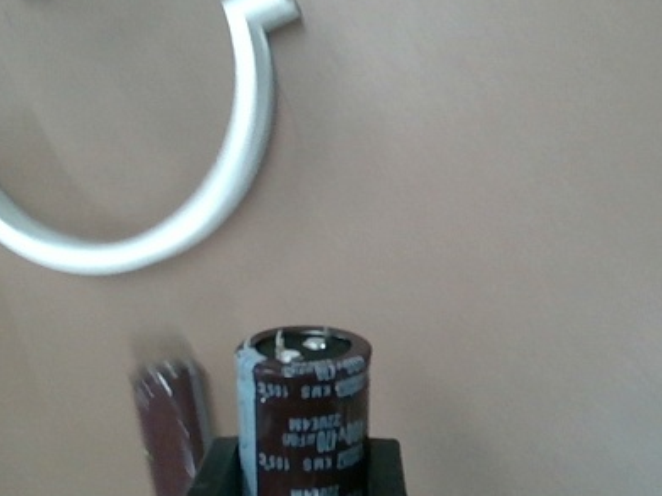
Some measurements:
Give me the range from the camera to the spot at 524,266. That's 28.7 cm.
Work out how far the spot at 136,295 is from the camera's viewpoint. It's 32.2 cm away.
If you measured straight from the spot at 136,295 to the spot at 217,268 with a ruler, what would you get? It's about 4.4 cm.
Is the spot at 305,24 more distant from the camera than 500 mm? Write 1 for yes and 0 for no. 0
